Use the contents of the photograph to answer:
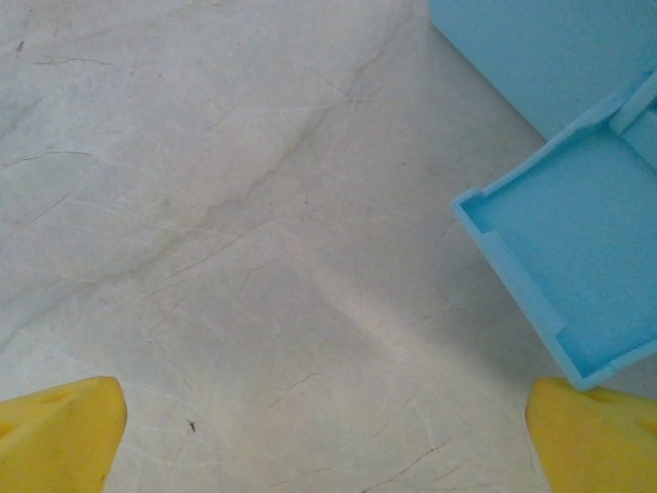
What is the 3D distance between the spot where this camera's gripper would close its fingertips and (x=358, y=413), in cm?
2.9

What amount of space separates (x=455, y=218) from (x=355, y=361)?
57mm

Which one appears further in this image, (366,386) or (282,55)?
(282,55)

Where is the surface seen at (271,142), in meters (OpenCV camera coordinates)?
(-0.020, -0.042, 0.161)

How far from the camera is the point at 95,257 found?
0.159m

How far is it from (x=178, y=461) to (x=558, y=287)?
0.386ft

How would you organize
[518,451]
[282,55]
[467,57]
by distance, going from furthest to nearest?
[282,55], [467,57], [518,451]

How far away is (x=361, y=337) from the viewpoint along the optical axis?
12.5cm

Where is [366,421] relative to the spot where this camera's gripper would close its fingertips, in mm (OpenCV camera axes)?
(12, 15, 23)

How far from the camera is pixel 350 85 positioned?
16.3cm

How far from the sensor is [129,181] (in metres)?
0.170

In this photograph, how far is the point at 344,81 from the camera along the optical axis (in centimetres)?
16.5

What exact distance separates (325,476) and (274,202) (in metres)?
0.091

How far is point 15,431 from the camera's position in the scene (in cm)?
6.6

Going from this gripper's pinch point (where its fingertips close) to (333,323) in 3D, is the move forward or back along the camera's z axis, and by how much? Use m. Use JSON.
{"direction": "forward", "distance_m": 0.036}

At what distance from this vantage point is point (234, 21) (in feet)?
0.636

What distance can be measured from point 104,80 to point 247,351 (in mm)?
159

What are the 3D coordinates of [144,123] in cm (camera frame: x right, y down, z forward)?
(-8.1, -5.6, 18.1)

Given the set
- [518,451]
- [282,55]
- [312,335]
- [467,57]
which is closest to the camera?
[518,451]

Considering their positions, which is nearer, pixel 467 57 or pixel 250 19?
pixel 467 57

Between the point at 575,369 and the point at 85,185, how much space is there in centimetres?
18.9

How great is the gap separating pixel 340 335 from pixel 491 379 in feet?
0.149

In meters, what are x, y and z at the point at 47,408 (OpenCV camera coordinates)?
(-0.051, 0.030, 0.074)

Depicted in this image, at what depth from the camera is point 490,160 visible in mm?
138

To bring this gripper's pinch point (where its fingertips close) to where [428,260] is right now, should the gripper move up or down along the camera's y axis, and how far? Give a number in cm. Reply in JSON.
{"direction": "up", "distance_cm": 3.1}

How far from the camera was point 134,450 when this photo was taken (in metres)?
0.127
